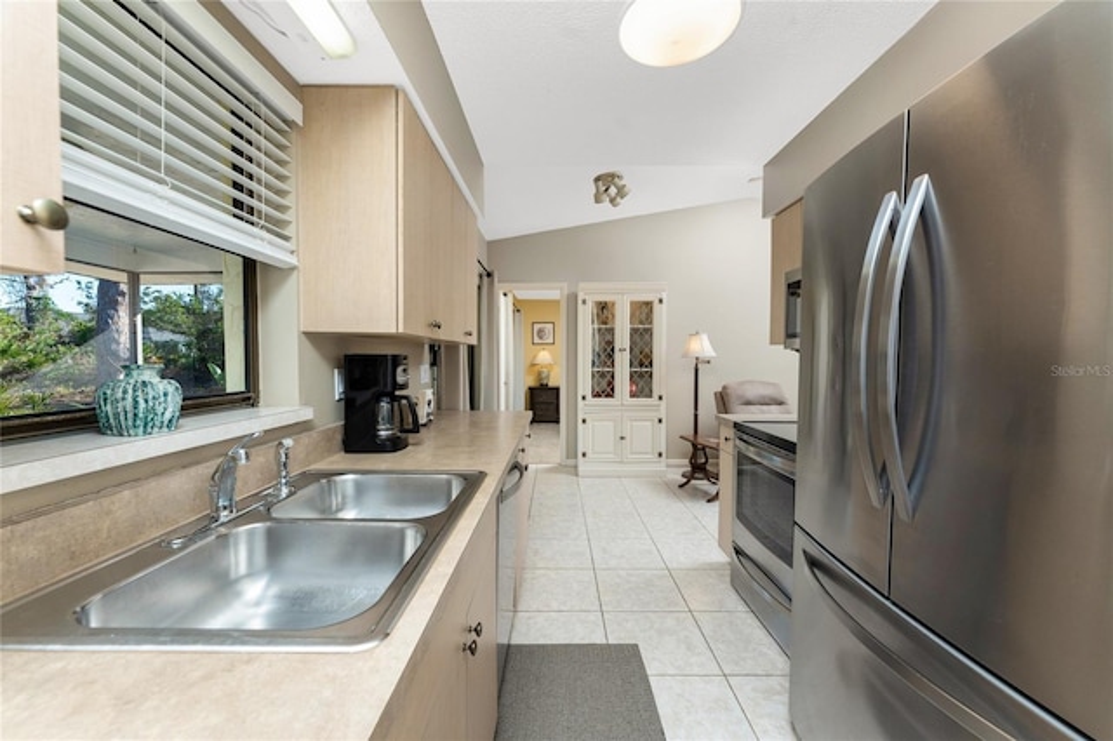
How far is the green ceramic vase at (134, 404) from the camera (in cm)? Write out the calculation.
Opposite edges: (95, 400), (182, 400)
True size: about 17.8 cm
Size in pixels = 182 - 95 = 87 px
Focal length: about 420 px
Distance from the camera = focal length * true size / size in pixels = 420 * 17.8 / 87 = 85.9 cm
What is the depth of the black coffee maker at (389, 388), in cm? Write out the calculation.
Opposite edges: (381, 354), (381, 452)
True size: about 36.8 cm
Size in pixels = 452 - 354 = 98 px
Distance from the camera = focal length * true size / size in pixels = 420 * 36.8 / 98 = 157.7 cm
